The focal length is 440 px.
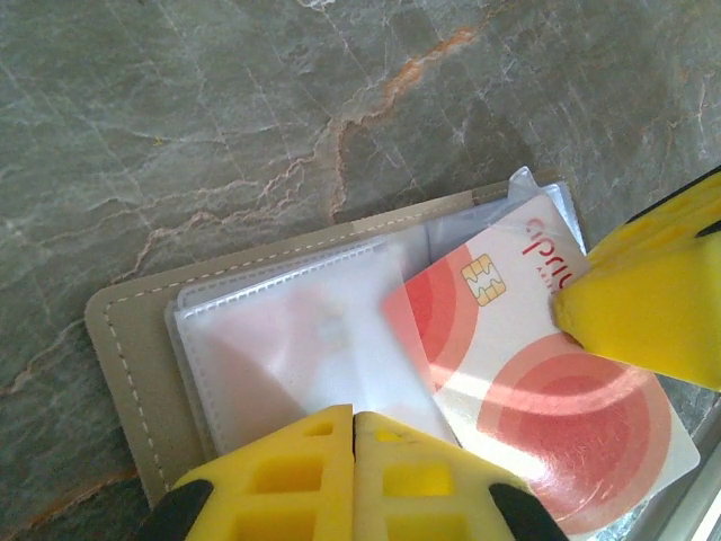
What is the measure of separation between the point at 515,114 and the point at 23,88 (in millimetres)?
145

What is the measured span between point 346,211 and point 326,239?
1.1cm

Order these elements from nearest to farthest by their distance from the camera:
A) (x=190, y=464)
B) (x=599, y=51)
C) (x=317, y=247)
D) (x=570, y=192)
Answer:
(x=190, y=464) < (x=317, y=247) < (x=570, y=192) < (x=599, y=51)

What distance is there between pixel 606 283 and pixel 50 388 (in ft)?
0.39

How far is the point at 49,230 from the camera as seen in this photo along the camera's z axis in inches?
3.06

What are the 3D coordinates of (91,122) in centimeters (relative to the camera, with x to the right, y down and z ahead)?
(-5.0, -2.8, 8.4)

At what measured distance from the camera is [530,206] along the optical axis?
0.12 metres

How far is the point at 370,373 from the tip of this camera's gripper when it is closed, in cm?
1.4

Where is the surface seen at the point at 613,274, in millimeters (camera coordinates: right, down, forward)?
(61, 1, 104)

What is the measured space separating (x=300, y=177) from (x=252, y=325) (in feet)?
0.13

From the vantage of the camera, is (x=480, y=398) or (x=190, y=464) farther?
(x=480, y=398)

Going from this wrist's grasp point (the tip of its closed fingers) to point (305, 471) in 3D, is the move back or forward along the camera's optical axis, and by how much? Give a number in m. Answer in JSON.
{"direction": "back", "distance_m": 0.021}

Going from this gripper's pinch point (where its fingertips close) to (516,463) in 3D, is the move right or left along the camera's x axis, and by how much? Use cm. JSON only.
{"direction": "right", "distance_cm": 3.9}

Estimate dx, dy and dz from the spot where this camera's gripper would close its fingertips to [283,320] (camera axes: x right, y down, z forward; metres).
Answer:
(-0.016, -0.025, -0.002)

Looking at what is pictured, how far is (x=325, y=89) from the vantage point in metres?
0.12

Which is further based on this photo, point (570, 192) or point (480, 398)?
point (570, 192)

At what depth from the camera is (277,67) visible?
10.8 centimetres

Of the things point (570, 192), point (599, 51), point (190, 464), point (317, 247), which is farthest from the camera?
point (599, 51)

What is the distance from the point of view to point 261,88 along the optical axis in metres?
0.10

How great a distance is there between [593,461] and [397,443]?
7.1 centimetres

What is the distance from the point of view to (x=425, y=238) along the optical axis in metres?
0.12

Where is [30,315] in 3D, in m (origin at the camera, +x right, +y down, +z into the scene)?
(-0.055, 0.007, 0.075)

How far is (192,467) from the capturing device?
84 millimetres

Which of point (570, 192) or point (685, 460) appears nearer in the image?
point (685, 460)

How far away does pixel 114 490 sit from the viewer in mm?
78

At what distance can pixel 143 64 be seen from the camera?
9.0 centimetres

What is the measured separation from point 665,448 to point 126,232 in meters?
0.14
